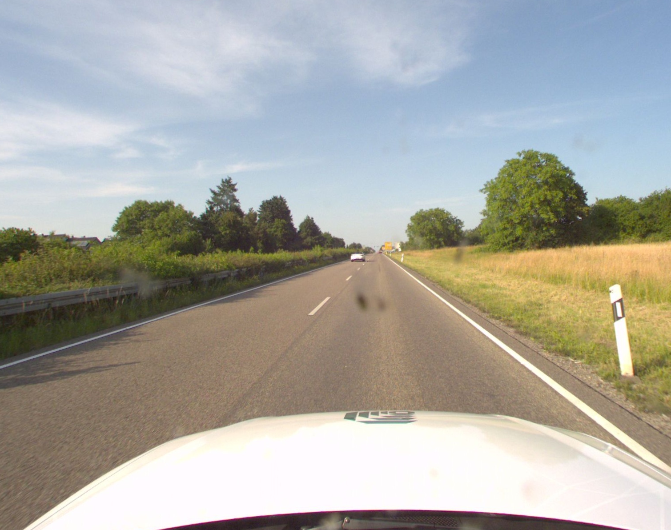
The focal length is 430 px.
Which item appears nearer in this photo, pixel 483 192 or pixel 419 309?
pixel 419 309

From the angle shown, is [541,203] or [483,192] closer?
[541,203]

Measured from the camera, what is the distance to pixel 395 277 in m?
24.4

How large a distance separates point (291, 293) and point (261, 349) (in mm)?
9173

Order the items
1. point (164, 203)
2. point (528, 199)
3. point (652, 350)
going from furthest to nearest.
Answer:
point (164, 203) > point (528, 199) > point (652, 350)

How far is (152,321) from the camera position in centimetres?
1040

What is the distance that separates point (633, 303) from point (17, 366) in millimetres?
12601

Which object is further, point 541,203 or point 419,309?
point 541,203

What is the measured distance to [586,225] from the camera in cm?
4924

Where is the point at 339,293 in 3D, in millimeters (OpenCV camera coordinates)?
(224, 997, 15570)

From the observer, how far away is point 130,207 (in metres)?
74.6

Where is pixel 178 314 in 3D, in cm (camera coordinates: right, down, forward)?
(-391, 122, 1138)

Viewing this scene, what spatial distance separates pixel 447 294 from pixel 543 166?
35.1 metres

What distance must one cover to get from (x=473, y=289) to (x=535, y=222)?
39.4 metres

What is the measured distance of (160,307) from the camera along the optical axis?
12.3m

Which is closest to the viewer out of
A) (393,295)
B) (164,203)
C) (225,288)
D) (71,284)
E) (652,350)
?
(652,350)

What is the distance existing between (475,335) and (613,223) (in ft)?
176

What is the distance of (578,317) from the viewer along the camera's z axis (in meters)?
8.54

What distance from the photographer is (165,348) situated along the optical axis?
7330 millimetres

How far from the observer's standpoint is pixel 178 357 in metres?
6.67

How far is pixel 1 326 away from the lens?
810 cm

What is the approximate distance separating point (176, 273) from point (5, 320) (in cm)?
544

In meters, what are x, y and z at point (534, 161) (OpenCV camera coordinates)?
(21.47, -10.98, 44.07)
